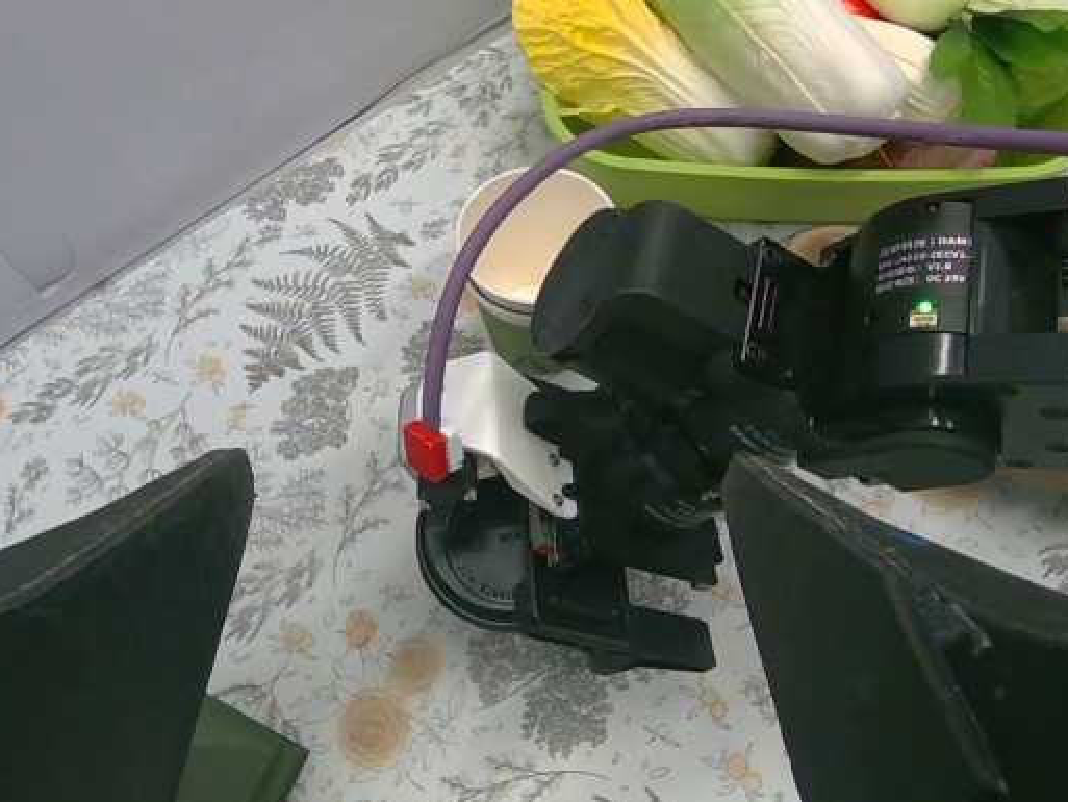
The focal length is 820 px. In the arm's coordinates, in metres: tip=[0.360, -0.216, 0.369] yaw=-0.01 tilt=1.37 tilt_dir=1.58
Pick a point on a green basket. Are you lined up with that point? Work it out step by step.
Green basket: at (629, 173)
Spot straight below the gripper: (526, 699)
Error right in the picture ≈ 0.069 m
Error up in the picture ≈ 0.301 m
Picture right, in the arm's axes = (cos(yaw), sin(yaw)) = (cos(-0.01), sin(-0.01)) = (1.000, -0.010)
Picture up, in the arm's axes = (-sin(yaw), cos(yaw)) = (0.010, 1.000)
Move = error right × picture right + error up × picture up = 0.069 × (1.000, -0.010) + 0.301 × (0.010, 1.000) = (0.072, 0.300) m
Goal = tip + move = (0.360, -0.216) + (0.072, 0.300) = (0.432, 0.084) m
Length of the move = √(0.072² + 0.300²) = 0.309 m
Lined up (within 0.02 m)? 0.309 ≥ 0.02, so no
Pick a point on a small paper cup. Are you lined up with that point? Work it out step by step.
Small paper cup: at (515, 263)
Spot straight below the gripper: (526, 699)
Error right in the picture ≈ -0.002 m
Error up in the picture ≈ 0.205 m
Picture right, in the arm's axes = (cos(yaw), sin(yaw)) = (cos(-0.01), sin(-0.01)) = (1.000, -0.010)
Picture up, in the arm's axes = (-sin(yaw), cos(yaw)) = (0.010, 1.000)
Move = error right × picture right + error up × picture up = -0.002 × (1.000, -0.010) + 0.205 × (0.010, 1.000) = (0.000, 0.205) m
Goal = tip + move = (0.360, -0.216) + (0.000, 0.205) = (0.360, -0.011) m
Length of the move = √(0.000² + 0.205²) = 0.205 m
Lined up (within 0.02 m)? 0.205 ≥ 0.02, so no
